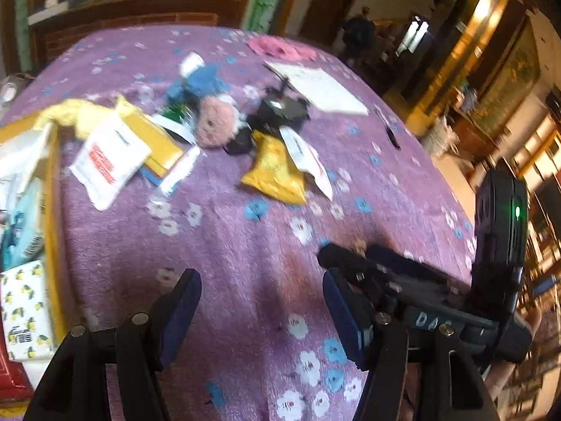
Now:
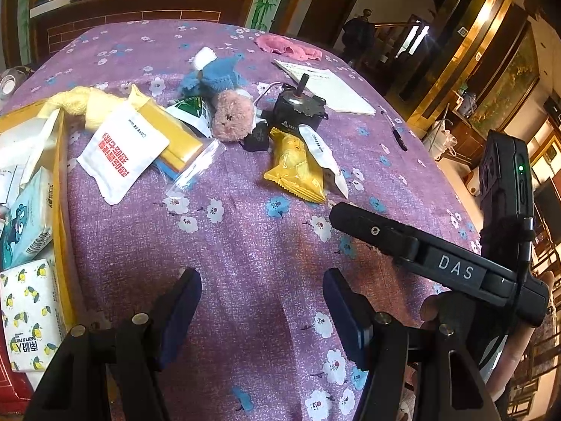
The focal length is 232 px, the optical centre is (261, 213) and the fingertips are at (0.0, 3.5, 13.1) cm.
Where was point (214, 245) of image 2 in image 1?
[192, 247]
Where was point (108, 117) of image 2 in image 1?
[97, 127]
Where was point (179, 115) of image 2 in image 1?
[164, 123]
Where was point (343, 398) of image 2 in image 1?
[316, 400]
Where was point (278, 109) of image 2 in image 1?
[261, 113]
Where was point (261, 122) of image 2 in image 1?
[243, 126]
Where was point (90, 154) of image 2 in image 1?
[81, 163]
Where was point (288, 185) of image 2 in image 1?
[266, 188]
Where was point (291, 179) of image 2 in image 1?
[270, 182]
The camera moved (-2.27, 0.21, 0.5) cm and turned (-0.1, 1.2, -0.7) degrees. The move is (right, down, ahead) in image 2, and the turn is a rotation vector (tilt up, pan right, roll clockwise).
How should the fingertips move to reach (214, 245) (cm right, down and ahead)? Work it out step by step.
In image 1: (192, 247)
Lens distortion: small
Without the rotation = (192, 247) rotated by (0.1, -1.2, 0.7) degrees = (186, 246)
Disparity in x = 186 - 214 = -28 px
Pixels from centre = 186 - 261 = -75 px
Depth = (focal length * move right - pixels from centre * move ahead) / disparity = (232 * (-2.27) - (-75) * 0.5) / (-28) = (-526.64 - (-37.5)) / (-28) = -489.14 / (-28) = 17.5 cm
Right of the camera: about -3.7 cm
Down from the camera: about 2.5 cm
From the fingertips = (right, down, depth) - fingertips = (-3.7, 2.5, 17.5) - (0.0, 3.5, 13.1) = (-3.7, -1.0, 4.4) cm
Between the fingers? no
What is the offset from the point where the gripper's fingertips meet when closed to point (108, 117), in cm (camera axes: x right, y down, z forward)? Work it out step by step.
In image 1: (97, 127)
Lens distortion: too large to triangulate
Estimated depth: about 16.5 cm
Right of the camera: about -14.0 cm
Down from the camera: about -8.8 cm
From the fingertips = (right, down, depth) - fingertips = (-14.0, -8.8, 16.5) - (0.0, 3.5, 13.1) = (-14.0, -12.3, 3.4) cm
Between the fingers? no
